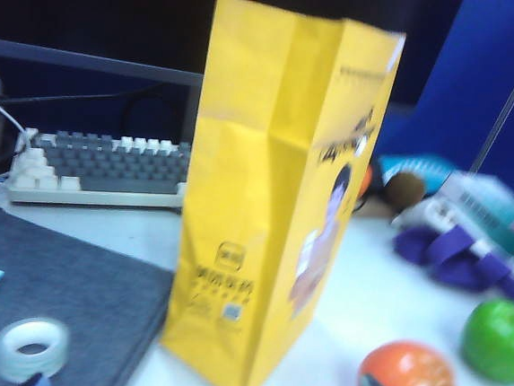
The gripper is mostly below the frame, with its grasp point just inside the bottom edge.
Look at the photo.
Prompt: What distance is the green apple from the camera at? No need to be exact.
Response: 407mm

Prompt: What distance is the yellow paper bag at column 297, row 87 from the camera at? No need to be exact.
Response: 235mm

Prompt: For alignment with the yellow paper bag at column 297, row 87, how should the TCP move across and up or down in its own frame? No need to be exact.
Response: right: 40mm, up: 30mm

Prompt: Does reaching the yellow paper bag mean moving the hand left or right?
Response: right

